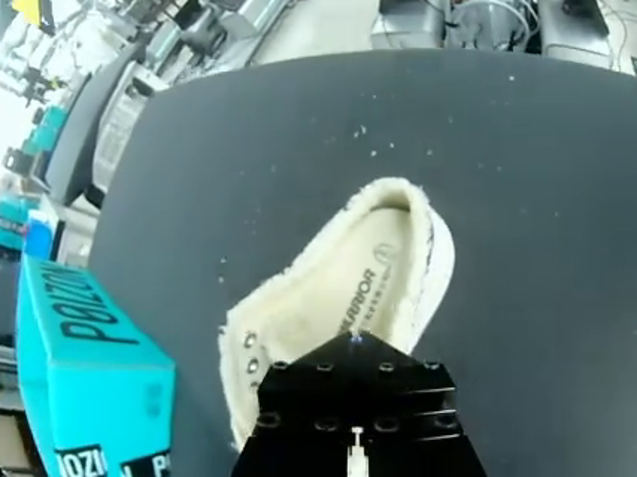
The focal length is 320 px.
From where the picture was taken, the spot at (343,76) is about 29.0 centimetres away.
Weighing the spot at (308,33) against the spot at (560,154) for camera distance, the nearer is the spot at (560,154).
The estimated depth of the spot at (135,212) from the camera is 44.8 centimetres.
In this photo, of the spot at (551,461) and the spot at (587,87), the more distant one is the spot at (587,87).
